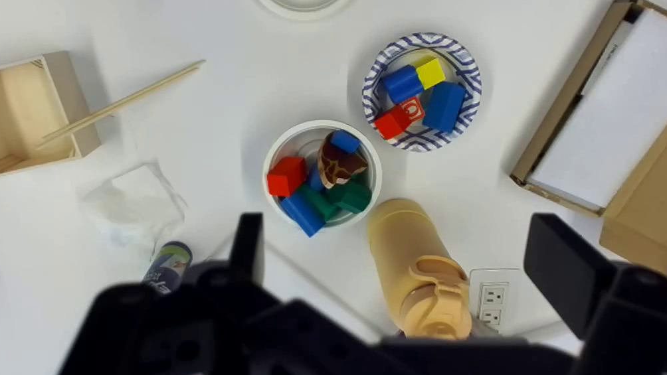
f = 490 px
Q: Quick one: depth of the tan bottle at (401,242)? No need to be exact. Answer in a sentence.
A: Seen from the camera, the tan bottle at (401,242) lies at a depth of 584 millimeters.
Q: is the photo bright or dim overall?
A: it's bright and evenly lit, with only soft shadows.
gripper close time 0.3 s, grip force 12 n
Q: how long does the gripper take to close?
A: 0.3 s
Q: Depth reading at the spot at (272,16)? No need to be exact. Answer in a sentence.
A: Looking through the camera, the spot at (272,16) is about 597 millimeters away.
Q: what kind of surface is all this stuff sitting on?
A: it's all on a plain white surface, like a tabletop.
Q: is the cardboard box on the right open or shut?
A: it's open, with something white showing inside.
